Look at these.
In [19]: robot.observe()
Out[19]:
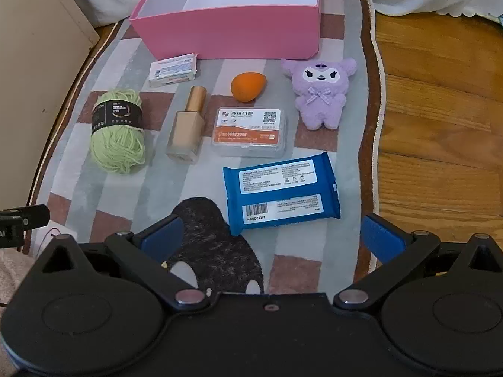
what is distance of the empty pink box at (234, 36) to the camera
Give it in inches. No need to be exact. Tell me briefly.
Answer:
Maybe 15 in.
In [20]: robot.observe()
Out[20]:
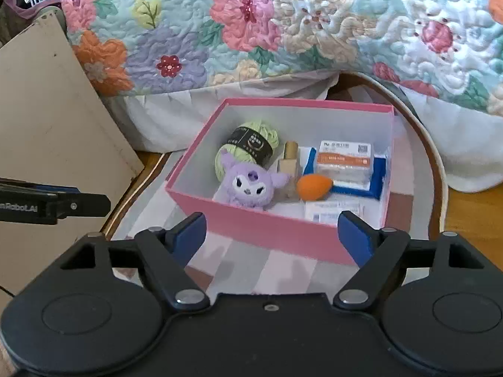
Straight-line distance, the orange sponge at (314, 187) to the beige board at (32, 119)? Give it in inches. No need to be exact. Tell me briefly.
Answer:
About 18 in.
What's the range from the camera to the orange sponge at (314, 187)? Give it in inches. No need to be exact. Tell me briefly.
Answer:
About 15 in.
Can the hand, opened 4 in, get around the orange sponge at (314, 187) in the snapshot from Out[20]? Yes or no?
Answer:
yes
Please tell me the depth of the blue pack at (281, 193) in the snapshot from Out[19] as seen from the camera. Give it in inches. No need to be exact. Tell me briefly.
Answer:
It's 12 in away.
